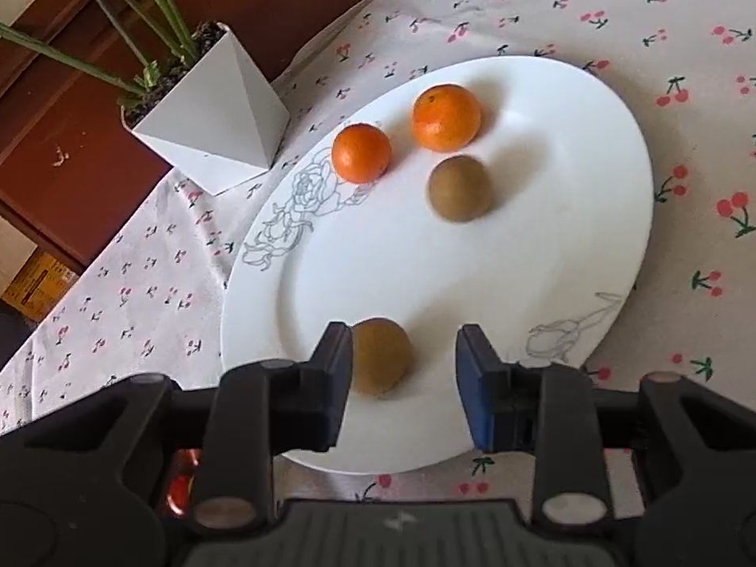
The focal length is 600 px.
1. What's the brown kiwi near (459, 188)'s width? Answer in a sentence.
The physical width of the brown kiwi near (459, 188) comes out to 1.0 inches.
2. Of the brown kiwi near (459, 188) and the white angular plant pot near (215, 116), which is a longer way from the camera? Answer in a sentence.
As for the brown kiwi near (459, 188) and the white angular plant pot near (215, 116), the farther away is the white angular plant pot.
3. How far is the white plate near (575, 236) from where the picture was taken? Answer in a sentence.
From the lens, the white plate near (575, 236) is about 8.1 inches away.
